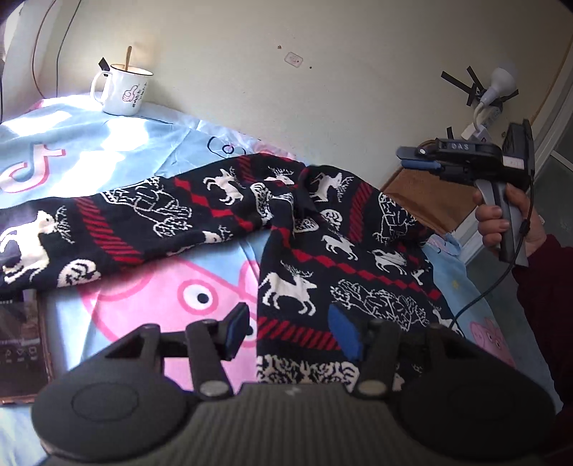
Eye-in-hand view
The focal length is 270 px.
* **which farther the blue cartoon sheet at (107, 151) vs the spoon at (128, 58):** The spoon.
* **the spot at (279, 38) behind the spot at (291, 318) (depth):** 0.19 m.
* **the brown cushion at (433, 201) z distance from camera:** 0.69 m.
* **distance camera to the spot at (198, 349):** 0.08 m.
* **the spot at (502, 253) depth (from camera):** 0.25 m.
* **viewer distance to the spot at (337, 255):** 0.34 m.
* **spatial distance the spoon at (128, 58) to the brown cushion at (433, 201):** 0.84 m.
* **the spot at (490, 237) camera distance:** 0.26 m.
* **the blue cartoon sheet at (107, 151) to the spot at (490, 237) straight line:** 0.48 m.
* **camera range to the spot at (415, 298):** 0.37 m.
